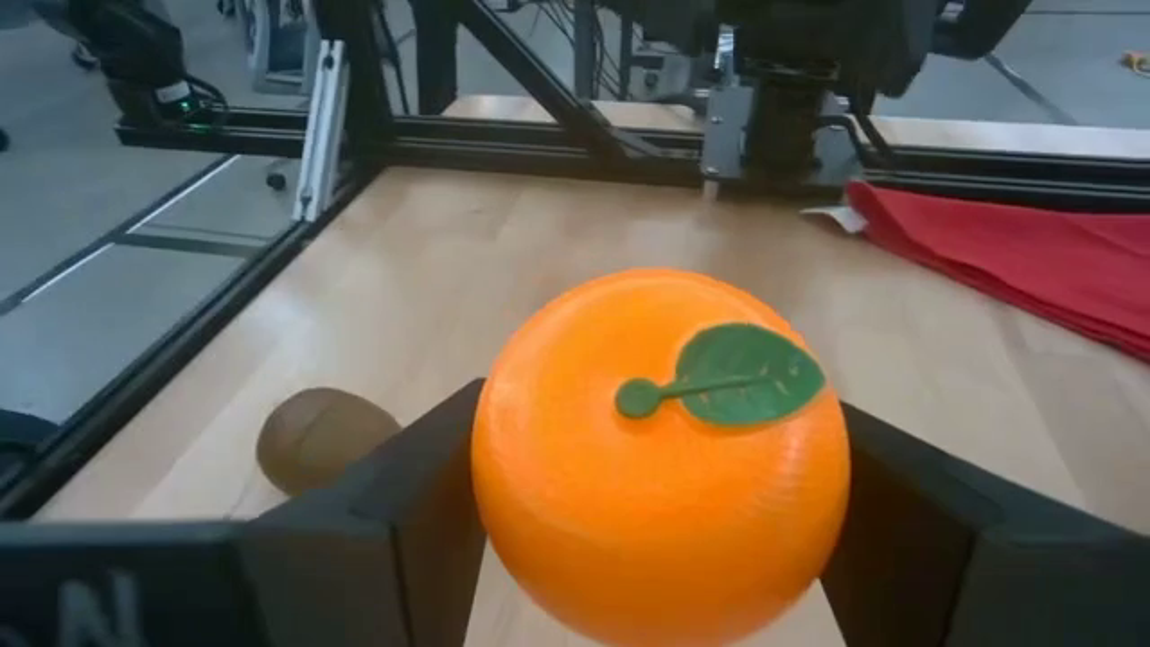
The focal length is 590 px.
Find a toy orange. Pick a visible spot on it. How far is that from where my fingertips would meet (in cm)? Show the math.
Where the fingertips would meet: pixel (629, 416), depth ~ 10.9 cm
Toy orange: pixel (660, 464), depth ~ 6.7 cm
Ahead = object depth - fingertip depth = 6.7 - 10.9 = -4.2 cm
Right of the fingertips ~ -0.1 cm
Down from the fingertips ~ -0.2 cm
Straight-line distance = sqrt(ahead**2 + right**2 + down**2) = sqrt((-4.2)**2 + (-0.1)**2 + (-0.2)**2) = 4.2 cm
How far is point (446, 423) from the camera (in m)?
0.086
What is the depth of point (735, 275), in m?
0.398
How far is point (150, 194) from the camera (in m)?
2.299
